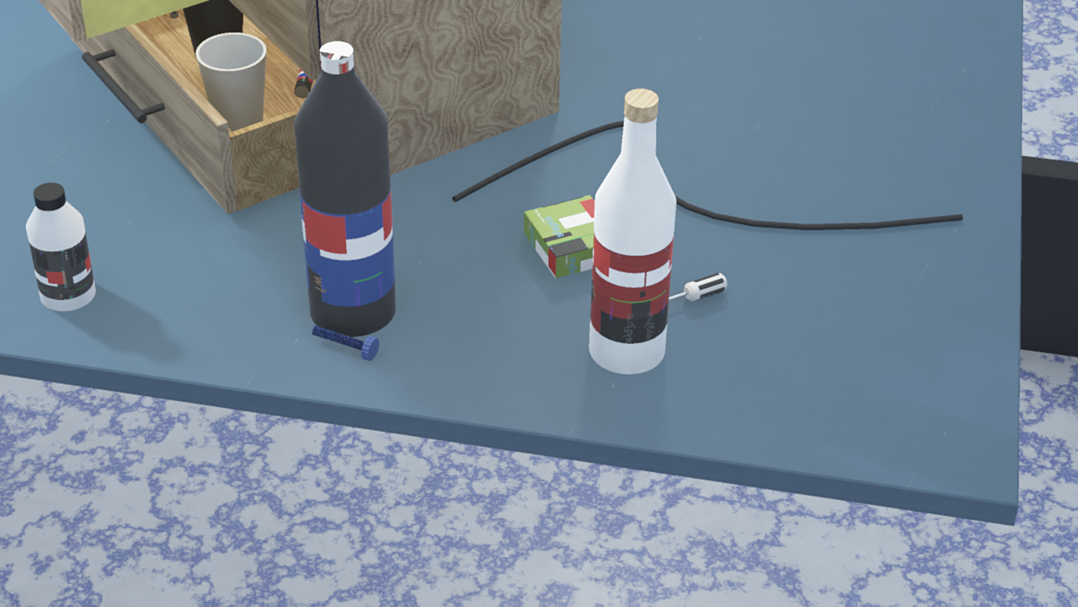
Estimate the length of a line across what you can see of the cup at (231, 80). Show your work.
Physical size ≈ 6.9 cm
Endpoints: (204, 88), (265, 72)
Apparent size = √((265 − 204)² + (88 − 72)²) = 63 px
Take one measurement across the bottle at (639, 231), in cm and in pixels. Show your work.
Physical size ≈ 7.4 cm
Endpoints: (594, 228), (673, 234)
Apparent size = √((673 − 594)² + (234 − 228)²) = 79 px
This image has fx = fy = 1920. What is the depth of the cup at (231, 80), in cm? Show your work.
Distance from the camera = focal length × physical size ÷ apparent size = 1920 × 6.9 ÷ 63 = 210.3 cm
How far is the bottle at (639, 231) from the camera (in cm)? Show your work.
Distance from the camera = focal length × physical size ÷ apparent size = 1920 × 7.4 ÷ 79 = 179.8 cm
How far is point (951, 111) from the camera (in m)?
2.250
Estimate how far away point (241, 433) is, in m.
3.055
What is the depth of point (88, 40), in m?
2.258
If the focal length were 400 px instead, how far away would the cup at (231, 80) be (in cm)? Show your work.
Distance from the camera = focal length × physical size ÷ apparent size = 400 × 6.9 ÷ 63 = 43.8 cm
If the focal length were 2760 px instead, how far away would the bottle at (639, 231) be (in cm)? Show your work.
Distance from the camera = focal length × physical size ÷ apparent size = 2760 × 7.4 ÷ 79 = 258.5 cm
